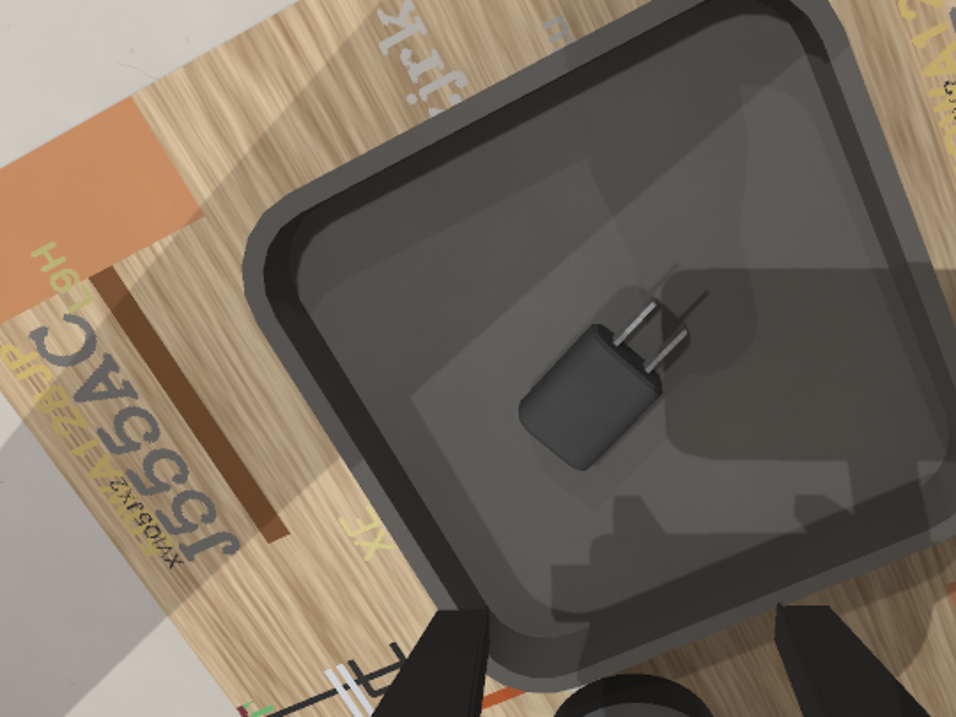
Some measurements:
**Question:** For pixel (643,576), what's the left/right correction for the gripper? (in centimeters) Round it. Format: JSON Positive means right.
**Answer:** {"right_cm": 2}

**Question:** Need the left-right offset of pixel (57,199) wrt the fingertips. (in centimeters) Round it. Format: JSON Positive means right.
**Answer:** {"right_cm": -16}

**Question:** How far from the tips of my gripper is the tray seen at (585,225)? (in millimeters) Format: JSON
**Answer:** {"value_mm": 145}

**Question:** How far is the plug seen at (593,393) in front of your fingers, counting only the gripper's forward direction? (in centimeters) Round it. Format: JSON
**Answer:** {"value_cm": 12}

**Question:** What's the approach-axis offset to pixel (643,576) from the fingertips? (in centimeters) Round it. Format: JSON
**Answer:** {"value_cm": 14}

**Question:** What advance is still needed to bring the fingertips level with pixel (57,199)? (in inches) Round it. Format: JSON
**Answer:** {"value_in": 6}

